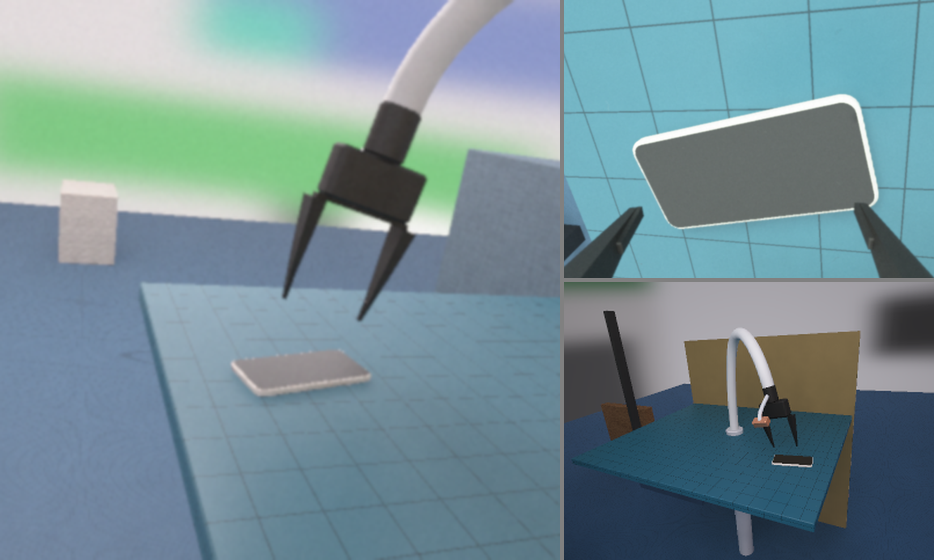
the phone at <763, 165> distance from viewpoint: 0.216 metres
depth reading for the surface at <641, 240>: 0.289 metres
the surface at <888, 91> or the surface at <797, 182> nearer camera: the surface at <888, 91>
